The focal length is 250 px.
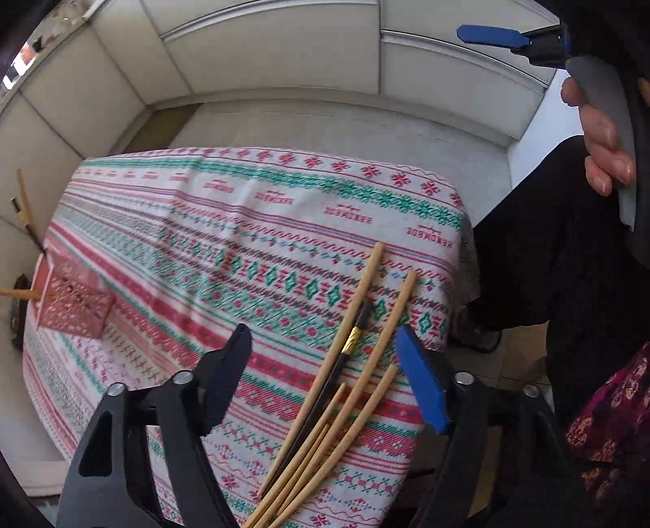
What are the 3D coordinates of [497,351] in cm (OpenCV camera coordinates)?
(39.1, 19.3, 45.0)

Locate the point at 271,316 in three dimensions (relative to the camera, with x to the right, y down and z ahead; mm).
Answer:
(-43, 40, 195)

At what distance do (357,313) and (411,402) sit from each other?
3.23 inches

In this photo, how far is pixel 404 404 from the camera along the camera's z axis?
16.0 cm

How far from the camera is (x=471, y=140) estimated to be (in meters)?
0.619

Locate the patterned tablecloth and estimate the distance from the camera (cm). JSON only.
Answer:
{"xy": [244, 228], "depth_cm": 22.3}

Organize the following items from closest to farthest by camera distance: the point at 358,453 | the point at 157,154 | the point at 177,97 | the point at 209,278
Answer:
the point at 358,453 < the point at 209,278 < the point at 157,154 < the point at 177,97

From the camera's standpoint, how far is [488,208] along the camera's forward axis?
54.8 centimetres

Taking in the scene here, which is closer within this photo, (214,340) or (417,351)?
(417,351)

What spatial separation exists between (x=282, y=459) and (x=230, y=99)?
1.103 meters

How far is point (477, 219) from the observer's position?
1.786 ft

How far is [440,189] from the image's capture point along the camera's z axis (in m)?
0.209

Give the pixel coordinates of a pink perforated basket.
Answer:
(75, 311)

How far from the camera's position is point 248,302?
7.91 inches

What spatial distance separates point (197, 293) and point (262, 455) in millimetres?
155

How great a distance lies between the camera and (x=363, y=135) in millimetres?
660

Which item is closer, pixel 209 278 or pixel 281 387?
pixel 281 387

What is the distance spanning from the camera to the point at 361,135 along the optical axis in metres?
0.660
